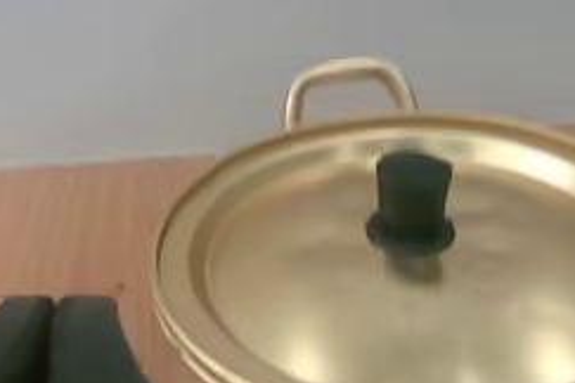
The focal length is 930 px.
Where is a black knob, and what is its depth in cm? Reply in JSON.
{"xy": [408, 199], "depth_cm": 27.7}
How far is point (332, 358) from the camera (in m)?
0.254
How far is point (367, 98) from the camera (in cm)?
49.6
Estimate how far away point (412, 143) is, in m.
0.356
